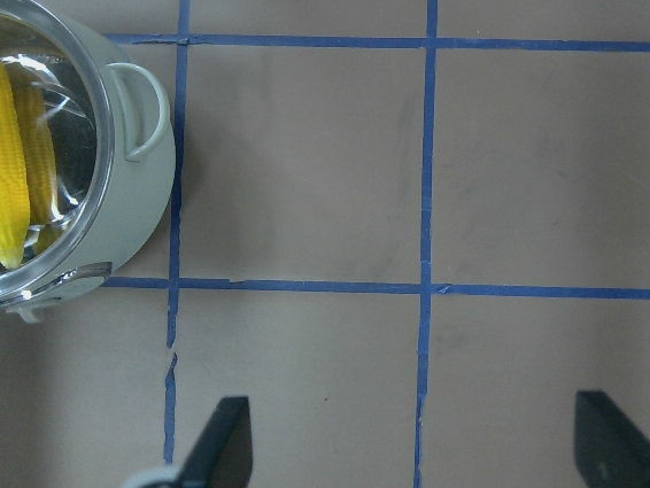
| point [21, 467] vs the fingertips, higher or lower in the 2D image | lower |
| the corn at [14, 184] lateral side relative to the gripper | left |
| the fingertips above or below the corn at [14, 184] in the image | below |
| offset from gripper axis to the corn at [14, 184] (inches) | 12.3 left, 2.1 up |
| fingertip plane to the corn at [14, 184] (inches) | 11.3 |
